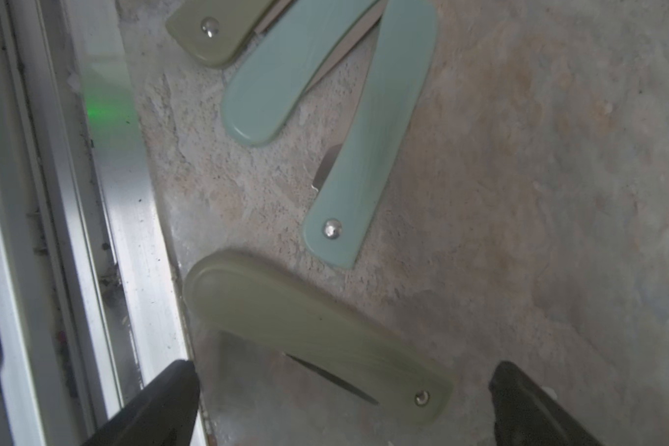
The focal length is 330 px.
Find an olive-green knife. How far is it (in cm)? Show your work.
Location: (240, 294)
Endpoints: (190, 270), (449, 396)
Size in the image = √((449 − 190)² + (396 − 270)²) = 288 px
True size ≈ 10.4 cm
Depth = focal length × true size ÷ size in the image = 330 × 10.4 ÷ 288 = 11.9 cm
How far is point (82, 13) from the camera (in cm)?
11.9
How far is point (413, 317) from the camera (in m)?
0.129
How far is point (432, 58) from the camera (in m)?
0.136
